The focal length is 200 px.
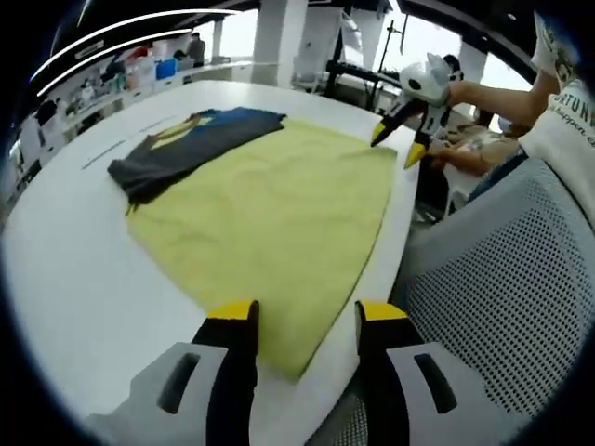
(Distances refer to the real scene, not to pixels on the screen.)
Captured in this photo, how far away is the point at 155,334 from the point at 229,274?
0.263ft

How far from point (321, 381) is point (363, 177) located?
23.7 centimetres

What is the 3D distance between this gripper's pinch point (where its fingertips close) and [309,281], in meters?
0.02

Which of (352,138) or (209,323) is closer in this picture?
(209,323)

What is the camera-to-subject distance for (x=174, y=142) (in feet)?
0.88

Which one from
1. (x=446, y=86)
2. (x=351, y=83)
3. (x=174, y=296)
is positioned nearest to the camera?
(x=174, y=296)

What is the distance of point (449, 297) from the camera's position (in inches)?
4.59

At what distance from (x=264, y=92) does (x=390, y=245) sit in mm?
653

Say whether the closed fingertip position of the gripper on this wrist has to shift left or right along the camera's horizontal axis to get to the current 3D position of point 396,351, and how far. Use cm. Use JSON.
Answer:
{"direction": "right", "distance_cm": 3.8}

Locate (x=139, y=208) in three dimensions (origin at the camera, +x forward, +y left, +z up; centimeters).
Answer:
(16.4, 18.8, 1.2)

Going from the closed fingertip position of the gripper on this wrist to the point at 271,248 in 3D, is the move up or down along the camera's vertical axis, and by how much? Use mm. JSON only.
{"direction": "up", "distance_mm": 26}

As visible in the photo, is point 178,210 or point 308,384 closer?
point 308,384

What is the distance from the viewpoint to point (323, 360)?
0.351 ft

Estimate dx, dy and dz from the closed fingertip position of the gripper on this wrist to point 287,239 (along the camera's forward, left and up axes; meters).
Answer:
(0.047, 0.014, 0.033)

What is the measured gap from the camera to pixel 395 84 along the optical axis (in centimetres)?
51.9

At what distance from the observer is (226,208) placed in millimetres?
183

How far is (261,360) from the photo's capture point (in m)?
0.10

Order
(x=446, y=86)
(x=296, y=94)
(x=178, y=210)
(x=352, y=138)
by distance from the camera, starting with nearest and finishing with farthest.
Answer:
1. (x=178, y=210)
2. (x=446, y=86)
3. (x=352, y=138)
4. (x=296, y=94)

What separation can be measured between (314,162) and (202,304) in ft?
0.72

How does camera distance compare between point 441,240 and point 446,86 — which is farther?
point 446,86

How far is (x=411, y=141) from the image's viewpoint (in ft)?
1.40

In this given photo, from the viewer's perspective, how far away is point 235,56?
3351mm

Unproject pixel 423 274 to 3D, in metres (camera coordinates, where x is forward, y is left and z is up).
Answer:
(0.160, -0.112, -0.053)

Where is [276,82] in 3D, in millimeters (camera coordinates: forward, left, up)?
(3287, 605, 2795)

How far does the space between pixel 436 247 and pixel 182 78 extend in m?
2.75

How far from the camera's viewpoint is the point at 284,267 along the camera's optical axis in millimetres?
152

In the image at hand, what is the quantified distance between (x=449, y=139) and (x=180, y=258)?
177.1cm
